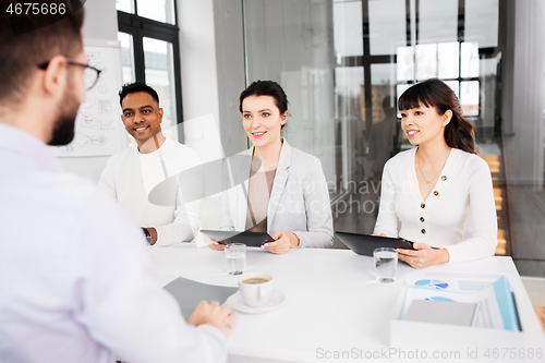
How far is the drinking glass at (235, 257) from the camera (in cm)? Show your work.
Endpoints: (235, 243), (235, 275)
True size ≈ 11.8 cm
Size in the image = 275 - 243 = 32 px
Focal length ≈ 440 px
Depth = focal length * true size / size in the image = 440 * 11.8 / 32 = 162.2 cm
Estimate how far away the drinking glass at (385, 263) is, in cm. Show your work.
Endpoints: (385, 247), (385, 282)
True size ≈ 11.6 cm
Size in the image = 282 - 247 = 35 px
Depth = focal length * true size / size in the image = 440 * 11.6 / 35 = 145.8 cm
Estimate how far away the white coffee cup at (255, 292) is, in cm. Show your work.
Endpoints: (238, 288), (273, 288)
True size ≈ 9.4 cm
Size in the image = 273 - 238 = 35 px
Depth = focal length * true size / size in the image = 440 * 9.4 / 35 = 118.2 cm
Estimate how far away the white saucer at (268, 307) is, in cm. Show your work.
Endpoints: (225, 302), (284, 299)
True size ≈ 16.8 cm
Size in the image = sqrt((284 - 225)^2 + (302 - 299)^2) = 59 px
Depth = focal length * true size / size in the image = 440 * 16.8 / 59 = 125.3 cm
